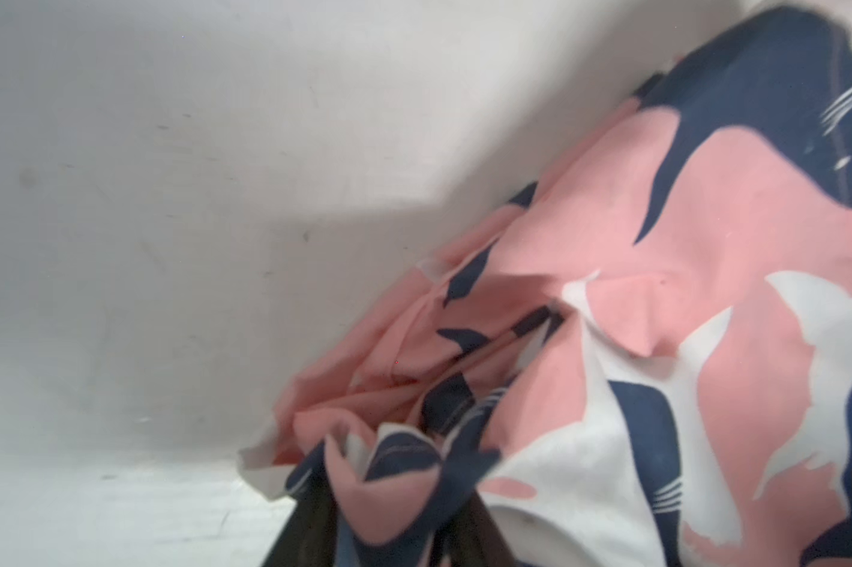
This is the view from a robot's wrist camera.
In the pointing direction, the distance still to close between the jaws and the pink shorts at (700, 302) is 2.0in.
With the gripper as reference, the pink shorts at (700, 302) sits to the right.
